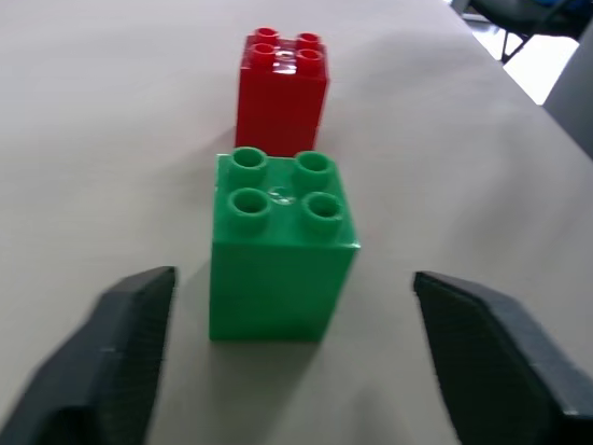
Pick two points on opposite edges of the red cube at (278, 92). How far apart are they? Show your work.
Physical size ≈ 3.2 cm
Edge pixels: (239, 88), (325, 98)
Size in pixels = √((325 - 239)² + (98 - 88)²) = 87 px
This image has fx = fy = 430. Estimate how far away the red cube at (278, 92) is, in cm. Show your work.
Depth = focal length × physical size / size in pixels = 430 × 3.2 / 87 = 15.8 cm
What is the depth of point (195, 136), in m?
0.179
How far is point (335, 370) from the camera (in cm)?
10.9
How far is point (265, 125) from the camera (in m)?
0.166
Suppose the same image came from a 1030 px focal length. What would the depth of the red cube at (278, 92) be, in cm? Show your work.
Depth = focal length × physical size / size in pixels = 1030 × 3.2 / 87 = 37.9 cm
